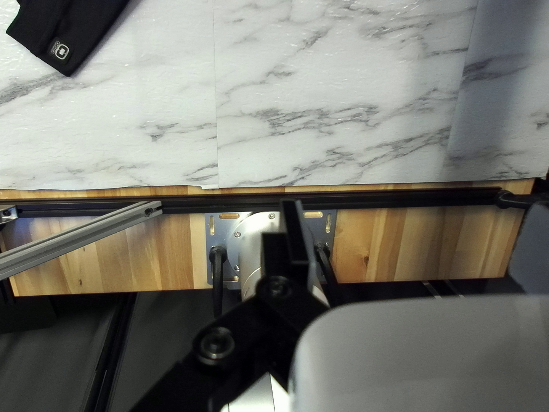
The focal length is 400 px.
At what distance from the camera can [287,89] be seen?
1.625 ft

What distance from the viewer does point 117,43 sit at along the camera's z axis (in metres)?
0.45

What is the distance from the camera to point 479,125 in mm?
550

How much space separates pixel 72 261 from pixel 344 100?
438mm

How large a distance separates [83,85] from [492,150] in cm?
53.4

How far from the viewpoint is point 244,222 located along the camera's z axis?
22.13 inches

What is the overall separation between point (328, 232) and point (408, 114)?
19.2 cm

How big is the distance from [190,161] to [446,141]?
340 mm

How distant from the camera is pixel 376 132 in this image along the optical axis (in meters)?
0.54

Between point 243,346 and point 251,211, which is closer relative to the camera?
point 243,346

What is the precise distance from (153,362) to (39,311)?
0.878 ft

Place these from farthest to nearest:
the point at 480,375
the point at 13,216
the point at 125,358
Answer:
1. the point at 125,358
2. the point at 13,216
3. the point at 480,375

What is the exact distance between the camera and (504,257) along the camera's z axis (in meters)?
0.66

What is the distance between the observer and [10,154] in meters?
0.48

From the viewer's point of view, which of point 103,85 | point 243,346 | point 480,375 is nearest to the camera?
point 480,375

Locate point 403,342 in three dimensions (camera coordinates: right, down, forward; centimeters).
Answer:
(2.3, 2.4, 7.3)

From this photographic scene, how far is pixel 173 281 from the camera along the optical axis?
0.60 meters

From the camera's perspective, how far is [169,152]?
50.8cm

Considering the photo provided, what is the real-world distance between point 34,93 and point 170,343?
643 millimetres

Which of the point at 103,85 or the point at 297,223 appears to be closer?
the point at 297,223

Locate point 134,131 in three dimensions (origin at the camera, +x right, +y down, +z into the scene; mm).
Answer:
(-175, -94, 490)

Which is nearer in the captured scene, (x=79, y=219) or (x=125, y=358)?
(x=79, y=219)

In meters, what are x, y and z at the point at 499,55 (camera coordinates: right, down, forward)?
(0.272, -0.183, 0.515)
